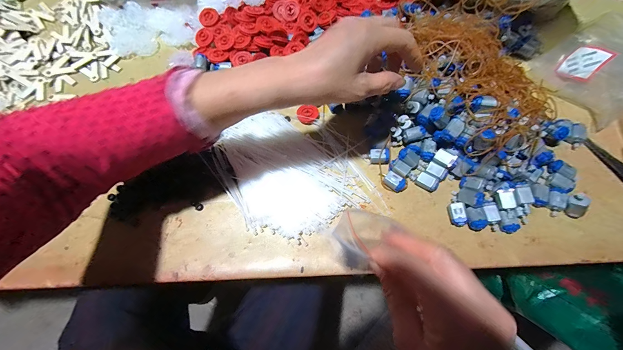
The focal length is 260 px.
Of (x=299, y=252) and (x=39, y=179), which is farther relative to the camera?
(x=299, y=252)

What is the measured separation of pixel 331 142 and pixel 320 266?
0.17 metres

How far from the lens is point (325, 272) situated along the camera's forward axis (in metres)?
0.32

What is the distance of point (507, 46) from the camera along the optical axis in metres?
0.41

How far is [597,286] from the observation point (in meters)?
0.46

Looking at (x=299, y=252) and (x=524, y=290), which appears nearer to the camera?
(x=299, y=252)

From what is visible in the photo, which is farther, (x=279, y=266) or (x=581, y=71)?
(x=581, y=71)

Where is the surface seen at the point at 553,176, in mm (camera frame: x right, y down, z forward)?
(316, 2, 344)

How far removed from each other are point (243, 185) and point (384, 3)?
0.39 metres

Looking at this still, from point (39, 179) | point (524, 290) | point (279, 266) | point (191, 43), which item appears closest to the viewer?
point (39, 179)

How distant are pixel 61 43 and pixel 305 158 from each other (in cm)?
45.4

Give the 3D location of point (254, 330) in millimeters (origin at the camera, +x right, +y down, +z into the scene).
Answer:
(-102, 277, 468)

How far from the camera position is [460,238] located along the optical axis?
0.33 m

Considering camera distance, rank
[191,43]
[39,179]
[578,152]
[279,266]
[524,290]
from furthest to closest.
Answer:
[524,290] → [191,43] → [578,152] → [279,266] → [39,179]

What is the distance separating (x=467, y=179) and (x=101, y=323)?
1.890 ft

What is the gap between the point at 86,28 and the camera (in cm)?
44.0

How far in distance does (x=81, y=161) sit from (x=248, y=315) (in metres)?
0.39

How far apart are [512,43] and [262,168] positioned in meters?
0.42

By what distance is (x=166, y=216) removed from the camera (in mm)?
349

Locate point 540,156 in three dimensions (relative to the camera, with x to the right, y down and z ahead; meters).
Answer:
(0.286, -0.023, 0.329)

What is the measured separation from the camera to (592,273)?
476 mm

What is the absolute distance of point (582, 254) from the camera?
316mm

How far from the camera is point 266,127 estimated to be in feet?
1.25
